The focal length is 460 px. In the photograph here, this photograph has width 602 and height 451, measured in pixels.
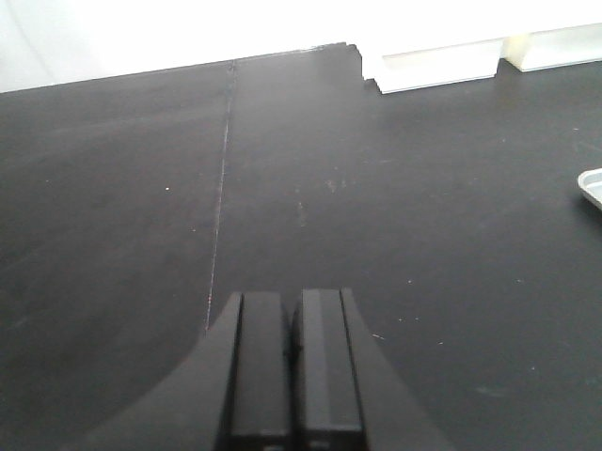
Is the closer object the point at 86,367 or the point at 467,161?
the point at 86,367

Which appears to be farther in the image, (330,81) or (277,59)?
(277,59)

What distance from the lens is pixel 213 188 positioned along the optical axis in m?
0.426

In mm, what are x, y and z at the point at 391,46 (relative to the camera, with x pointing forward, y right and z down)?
(499, 108, -169)

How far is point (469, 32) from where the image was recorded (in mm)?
486

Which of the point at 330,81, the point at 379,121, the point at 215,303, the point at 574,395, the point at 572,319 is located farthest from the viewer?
the point at 330,81

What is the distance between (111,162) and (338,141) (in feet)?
0.783

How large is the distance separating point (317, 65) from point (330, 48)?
0.076 meters

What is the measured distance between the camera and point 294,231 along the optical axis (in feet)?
1.183

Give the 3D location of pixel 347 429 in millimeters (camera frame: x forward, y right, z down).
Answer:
(70, 9, 34)

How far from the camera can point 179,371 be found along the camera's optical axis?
0.081 metres

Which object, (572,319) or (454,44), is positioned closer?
(572,319)

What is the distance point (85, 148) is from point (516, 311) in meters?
0.458

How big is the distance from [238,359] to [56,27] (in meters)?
0.723

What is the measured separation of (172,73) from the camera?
686mm

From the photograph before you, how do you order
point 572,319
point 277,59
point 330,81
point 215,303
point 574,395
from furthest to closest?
1. point 277,59
2. point 330,81
3. point 215,303
4. point 572,319
5. point 574,395

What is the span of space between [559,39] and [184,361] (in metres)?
0.573

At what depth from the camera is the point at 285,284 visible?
0.314 meters

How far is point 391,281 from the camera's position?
11.98 inches

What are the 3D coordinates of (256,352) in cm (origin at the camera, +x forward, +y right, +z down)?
(9.0, -0.7, 2.9)

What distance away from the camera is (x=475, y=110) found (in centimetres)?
47.7

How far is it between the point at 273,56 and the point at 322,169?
1.137 feet

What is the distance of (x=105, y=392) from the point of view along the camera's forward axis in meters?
0.260
